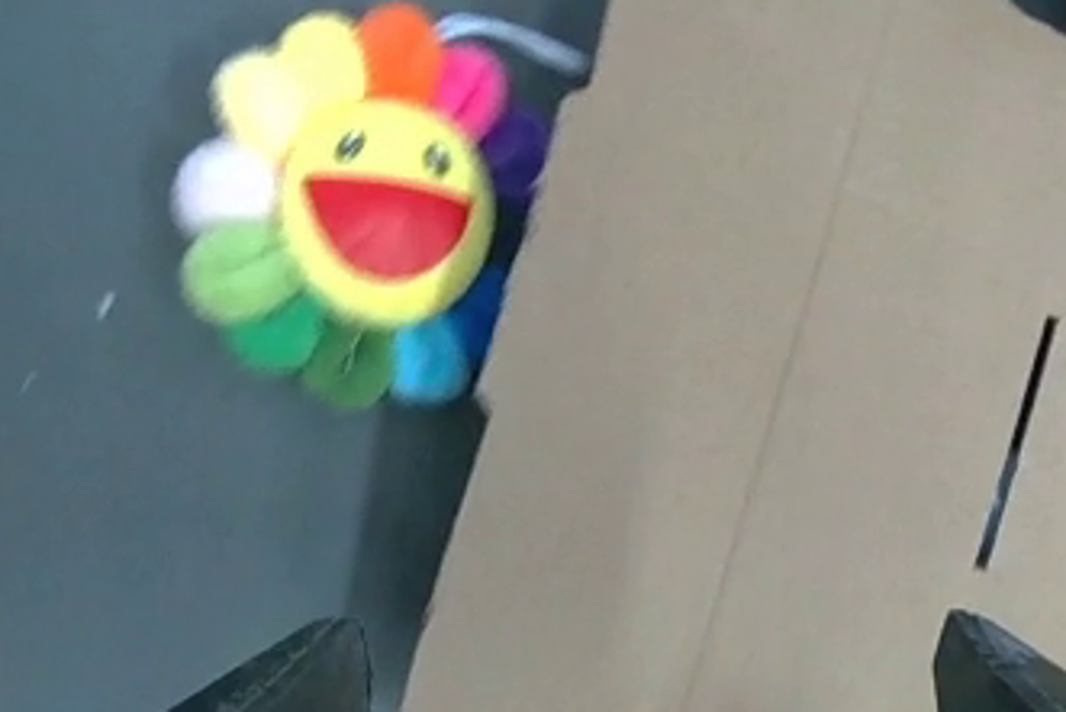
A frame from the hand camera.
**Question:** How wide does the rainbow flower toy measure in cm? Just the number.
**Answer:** 5

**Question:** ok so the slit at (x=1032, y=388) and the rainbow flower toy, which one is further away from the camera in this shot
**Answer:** slit

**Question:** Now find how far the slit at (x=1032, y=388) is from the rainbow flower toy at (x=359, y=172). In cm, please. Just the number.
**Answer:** 15

